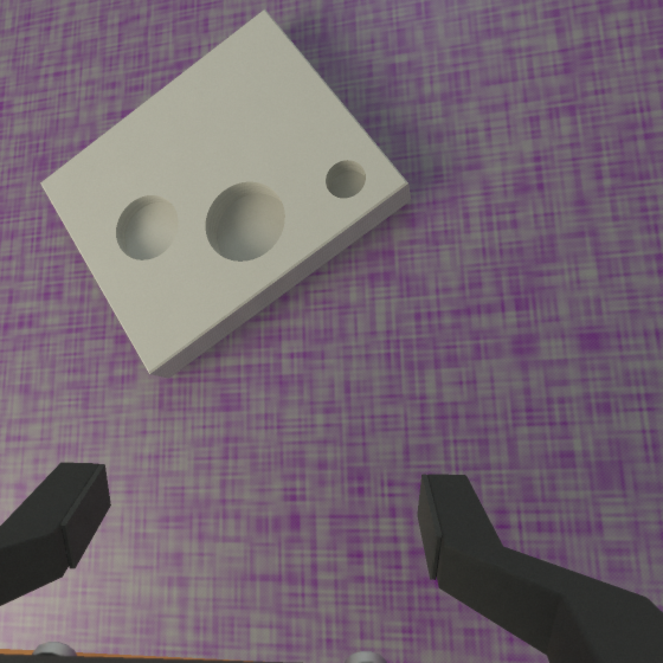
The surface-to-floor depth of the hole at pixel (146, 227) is 5 mm.
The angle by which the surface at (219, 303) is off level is 0 degrees.
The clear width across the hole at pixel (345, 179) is 11 mm.
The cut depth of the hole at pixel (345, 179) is 6 mm.
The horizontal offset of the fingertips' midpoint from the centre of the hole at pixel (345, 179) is 77 mm.
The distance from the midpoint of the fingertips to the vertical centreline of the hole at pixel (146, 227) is 81 mm.
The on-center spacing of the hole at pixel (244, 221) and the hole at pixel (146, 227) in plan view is 29 mm.
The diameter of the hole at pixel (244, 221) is 23 mm.
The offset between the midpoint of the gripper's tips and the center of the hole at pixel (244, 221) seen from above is 69 mm.
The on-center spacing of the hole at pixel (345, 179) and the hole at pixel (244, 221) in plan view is 29 mm.
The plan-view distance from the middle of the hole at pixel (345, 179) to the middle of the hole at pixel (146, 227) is 57 mm.
